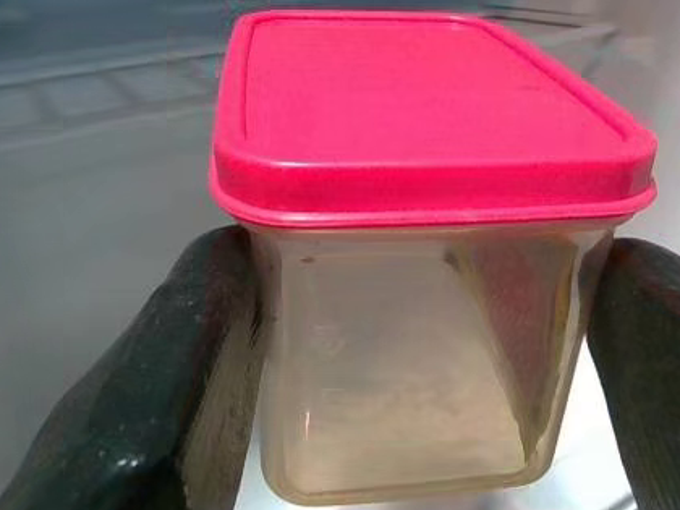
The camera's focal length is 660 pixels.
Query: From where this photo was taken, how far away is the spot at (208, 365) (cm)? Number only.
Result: 6.9
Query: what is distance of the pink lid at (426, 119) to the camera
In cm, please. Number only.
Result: 9.4
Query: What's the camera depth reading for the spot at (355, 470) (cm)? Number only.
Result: 11.9
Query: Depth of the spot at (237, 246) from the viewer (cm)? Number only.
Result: 9.4
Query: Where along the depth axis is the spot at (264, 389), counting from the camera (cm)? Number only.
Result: 10.9
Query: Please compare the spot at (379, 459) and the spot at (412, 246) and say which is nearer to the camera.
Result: spot at (412, 246)
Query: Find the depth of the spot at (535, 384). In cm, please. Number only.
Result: 10.9
